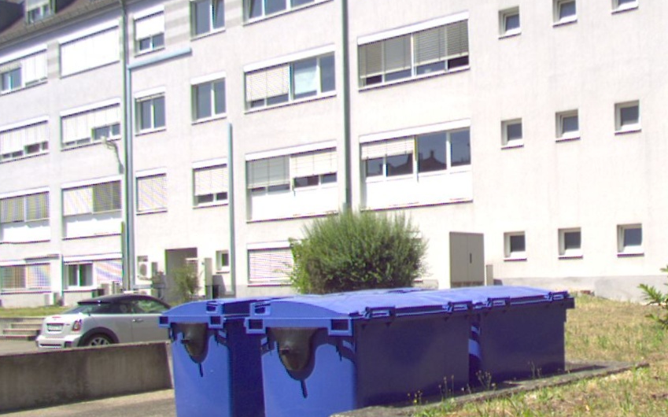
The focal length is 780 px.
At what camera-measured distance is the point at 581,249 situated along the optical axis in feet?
65.5

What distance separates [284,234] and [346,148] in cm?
386

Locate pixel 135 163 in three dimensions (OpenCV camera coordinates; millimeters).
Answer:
(-7600, -1676, 33026)

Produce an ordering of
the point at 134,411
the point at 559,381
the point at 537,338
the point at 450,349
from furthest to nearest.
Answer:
the point at 134,411, the point at 537,338, the point at 559,381, the point at 450,349

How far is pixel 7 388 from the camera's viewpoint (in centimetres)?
1013

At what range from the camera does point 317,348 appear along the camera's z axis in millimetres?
4660

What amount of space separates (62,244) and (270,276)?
12.7 m

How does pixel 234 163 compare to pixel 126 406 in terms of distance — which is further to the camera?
pixel 234 163

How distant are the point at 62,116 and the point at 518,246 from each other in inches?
913

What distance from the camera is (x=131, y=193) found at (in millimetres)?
33086

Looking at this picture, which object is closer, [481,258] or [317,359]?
[317,359]

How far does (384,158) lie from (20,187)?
2109cm

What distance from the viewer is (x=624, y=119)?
19.6m

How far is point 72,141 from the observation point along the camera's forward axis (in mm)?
36223

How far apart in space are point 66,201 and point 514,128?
72.2 feet

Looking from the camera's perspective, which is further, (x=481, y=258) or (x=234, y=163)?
(x=234, y=163)

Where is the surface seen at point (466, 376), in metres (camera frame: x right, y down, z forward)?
(0.88, 1.08, 5.08)

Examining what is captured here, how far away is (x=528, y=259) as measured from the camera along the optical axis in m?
20.9

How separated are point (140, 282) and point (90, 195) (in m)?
5.37

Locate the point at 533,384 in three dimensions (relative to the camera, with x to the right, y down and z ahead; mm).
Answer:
(1394, 1189, 5279)

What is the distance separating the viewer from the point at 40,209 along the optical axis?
41775 millimetres

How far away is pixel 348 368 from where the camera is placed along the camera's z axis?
14.6 feet

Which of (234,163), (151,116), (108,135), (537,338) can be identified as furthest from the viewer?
(108,135)
